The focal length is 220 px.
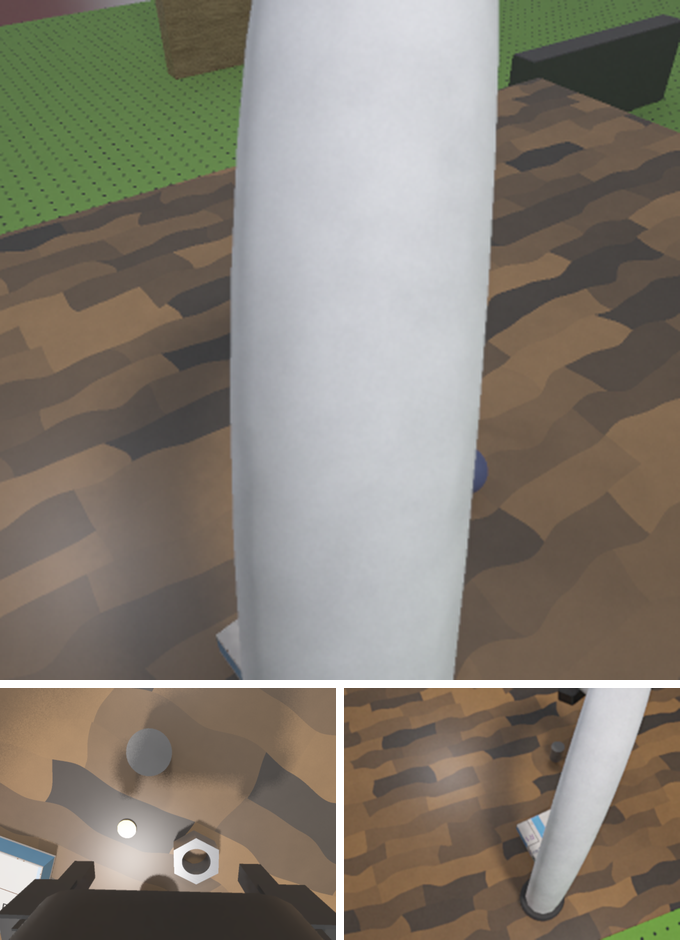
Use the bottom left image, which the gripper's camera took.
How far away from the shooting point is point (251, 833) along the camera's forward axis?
204 mm

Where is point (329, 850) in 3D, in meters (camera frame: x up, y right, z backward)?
(-0.033, 0.146, -0.207)

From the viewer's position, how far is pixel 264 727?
0.18 m

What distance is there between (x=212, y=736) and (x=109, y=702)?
0.09 m

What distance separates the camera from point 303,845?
0.675 ft

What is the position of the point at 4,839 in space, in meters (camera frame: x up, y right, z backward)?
(-0.026, -0.164, -0.204)

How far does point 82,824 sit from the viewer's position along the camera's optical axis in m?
0.20

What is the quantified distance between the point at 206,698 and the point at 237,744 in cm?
4.5

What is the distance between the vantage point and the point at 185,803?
0.20 m

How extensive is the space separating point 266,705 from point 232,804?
0.08 meters

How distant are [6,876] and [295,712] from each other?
28.8 cm

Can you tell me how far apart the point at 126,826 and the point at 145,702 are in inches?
4.27

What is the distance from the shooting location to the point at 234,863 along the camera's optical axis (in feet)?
0.69

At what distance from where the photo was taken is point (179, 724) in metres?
0.18

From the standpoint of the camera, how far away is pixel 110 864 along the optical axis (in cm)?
21.5

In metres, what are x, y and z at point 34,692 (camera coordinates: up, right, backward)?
(0.103, -0.112, -0.174)

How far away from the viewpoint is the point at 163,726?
0.18 metres
